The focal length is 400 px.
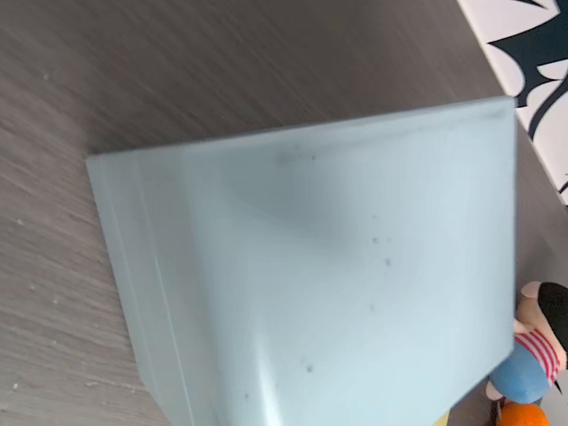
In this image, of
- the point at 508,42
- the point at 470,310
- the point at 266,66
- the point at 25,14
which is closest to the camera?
the point at 470,310

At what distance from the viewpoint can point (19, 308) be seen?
0.222 m

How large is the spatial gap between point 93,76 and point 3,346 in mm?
150

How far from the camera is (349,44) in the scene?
35.7 centimetres

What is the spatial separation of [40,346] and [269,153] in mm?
198

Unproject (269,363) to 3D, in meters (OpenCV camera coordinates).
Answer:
(-0.004, 0.043, 0.118)

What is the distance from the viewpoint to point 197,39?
0.275m

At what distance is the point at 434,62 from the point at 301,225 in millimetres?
379

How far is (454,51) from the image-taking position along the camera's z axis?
0.450 m

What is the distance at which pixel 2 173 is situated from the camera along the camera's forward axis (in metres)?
0.216

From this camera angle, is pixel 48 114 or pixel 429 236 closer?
pixel 429 236

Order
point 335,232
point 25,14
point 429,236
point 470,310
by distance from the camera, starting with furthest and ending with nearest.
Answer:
point 25,14
point 470,310
point 429,236
point 335,232

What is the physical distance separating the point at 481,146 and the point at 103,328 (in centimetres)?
23.3

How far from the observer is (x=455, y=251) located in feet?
0.561

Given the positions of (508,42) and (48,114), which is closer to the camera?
(48,114)

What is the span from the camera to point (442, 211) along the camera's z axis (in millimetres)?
163

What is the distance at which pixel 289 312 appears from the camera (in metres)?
0.121

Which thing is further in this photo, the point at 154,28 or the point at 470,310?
the point at 154,28

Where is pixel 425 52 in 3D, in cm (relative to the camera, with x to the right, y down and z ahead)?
(14.9, -15.7, 42.0)

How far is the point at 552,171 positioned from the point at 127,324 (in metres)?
0.694

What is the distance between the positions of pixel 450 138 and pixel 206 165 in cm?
10.6

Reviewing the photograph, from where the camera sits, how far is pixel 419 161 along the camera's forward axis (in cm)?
15.2

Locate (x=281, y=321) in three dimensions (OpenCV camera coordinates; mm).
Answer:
(0, 31, 119)
